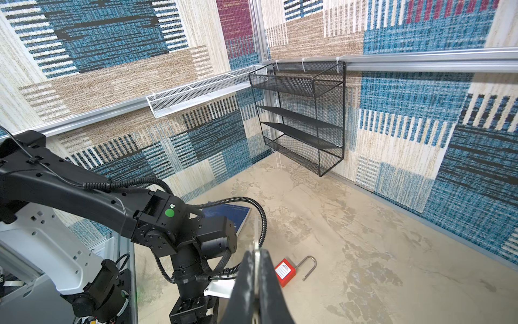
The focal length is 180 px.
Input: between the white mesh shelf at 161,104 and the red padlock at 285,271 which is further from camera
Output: The white mesh shelf.
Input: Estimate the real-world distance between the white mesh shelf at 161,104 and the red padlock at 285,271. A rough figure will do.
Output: 60 cm.
